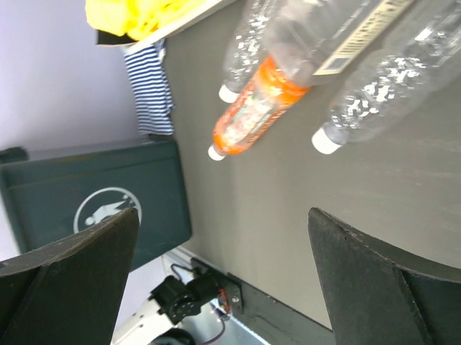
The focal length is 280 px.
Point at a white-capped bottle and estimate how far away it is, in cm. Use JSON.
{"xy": [418, 61], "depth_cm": 22.6}
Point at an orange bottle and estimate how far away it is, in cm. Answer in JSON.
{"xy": [269, 93], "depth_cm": 34.0}
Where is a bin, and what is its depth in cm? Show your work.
Pixel: (60, 192)
Edge pixels: (7, 213), (187, 202)
Size in pixels = sqrt((187 - 7)^2 + (213 - 202)^2) = 180 px
Physical size: about 34.9 cm
Distance = focal length * physical size / size in pixels = 280 * 34.9 / 180 = 54.3 cm
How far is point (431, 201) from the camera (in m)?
0.289
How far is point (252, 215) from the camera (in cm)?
51.9
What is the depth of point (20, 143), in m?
0.660
